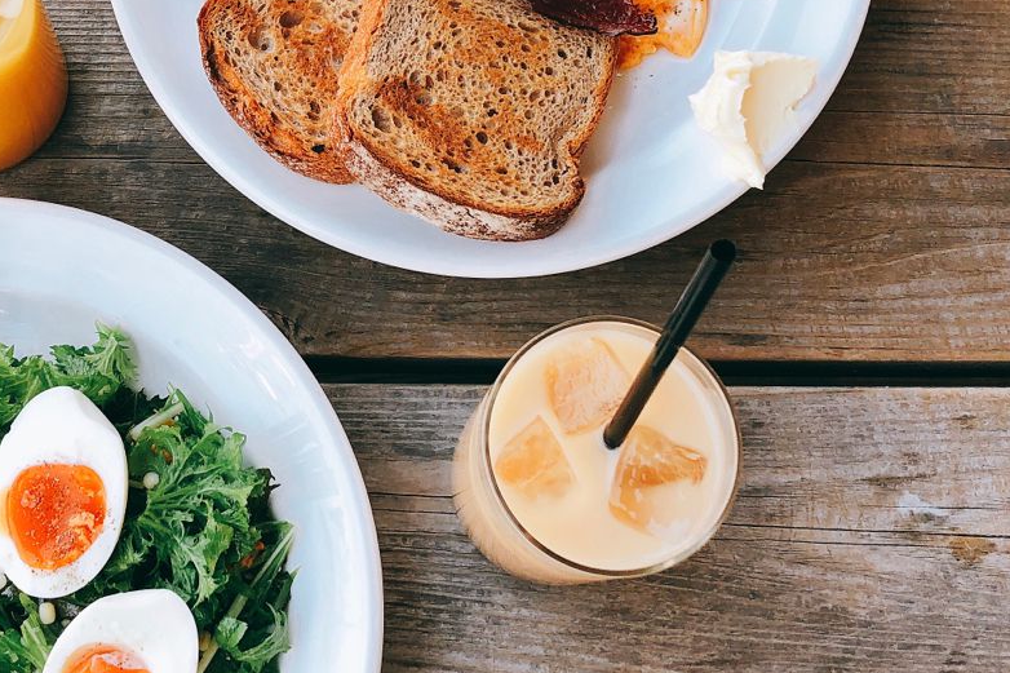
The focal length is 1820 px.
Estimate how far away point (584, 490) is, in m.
0.560
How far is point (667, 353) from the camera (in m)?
0.503
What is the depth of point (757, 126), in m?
0.575
